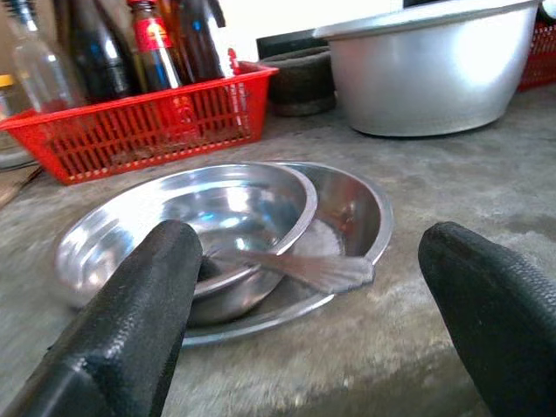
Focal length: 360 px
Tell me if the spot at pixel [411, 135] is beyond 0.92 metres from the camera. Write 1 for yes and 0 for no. 0
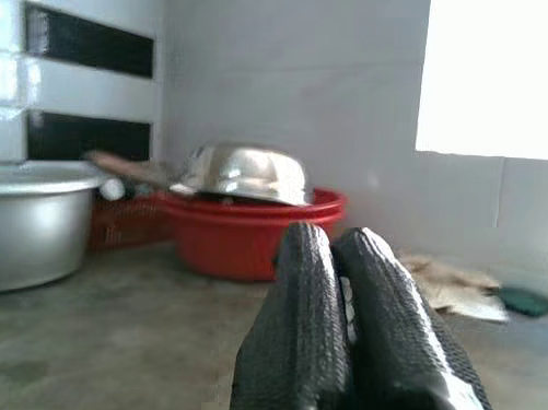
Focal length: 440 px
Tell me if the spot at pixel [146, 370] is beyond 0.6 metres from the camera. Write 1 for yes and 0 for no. 0
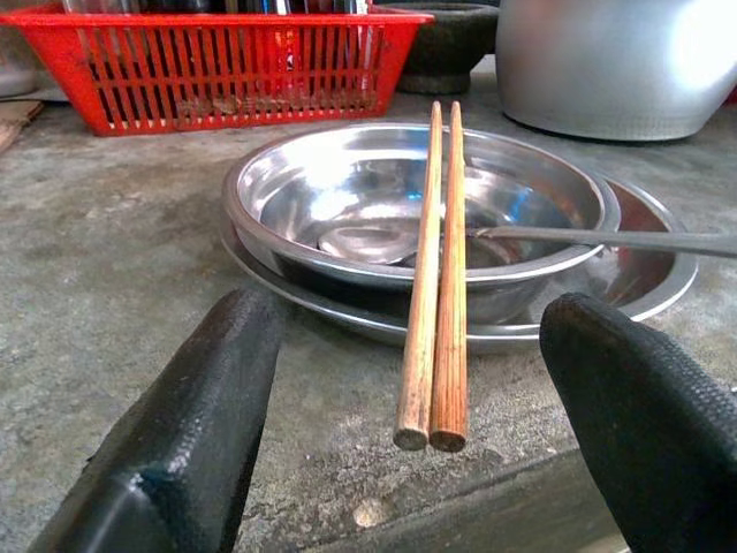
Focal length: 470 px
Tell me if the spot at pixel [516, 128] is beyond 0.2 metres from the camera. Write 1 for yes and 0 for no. 1
